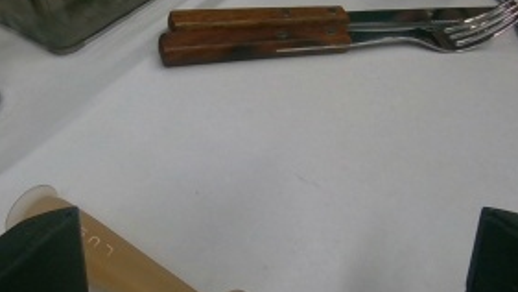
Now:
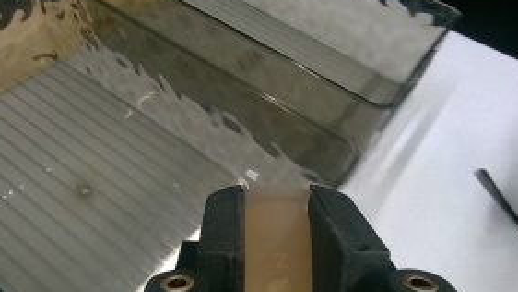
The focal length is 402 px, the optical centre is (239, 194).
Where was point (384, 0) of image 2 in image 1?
out of view
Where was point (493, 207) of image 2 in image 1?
out of view
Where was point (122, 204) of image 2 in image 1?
out of view
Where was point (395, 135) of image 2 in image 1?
out of view
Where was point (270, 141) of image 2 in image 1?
out of view
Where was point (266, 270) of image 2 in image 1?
out of view
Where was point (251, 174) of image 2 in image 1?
out of view
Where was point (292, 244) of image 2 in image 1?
out of view
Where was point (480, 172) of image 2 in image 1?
out of view
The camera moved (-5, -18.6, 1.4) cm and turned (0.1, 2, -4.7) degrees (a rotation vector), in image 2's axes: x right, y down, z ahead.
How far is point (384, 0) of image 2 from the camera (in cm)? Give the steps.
In image 1: out of view, so can't triangulate
Depth ~ 32.9 cm
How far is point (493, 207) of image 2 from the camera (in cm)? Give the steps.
In image 1: out of view, so can't triangulate
Depth ~ 29.1 cm
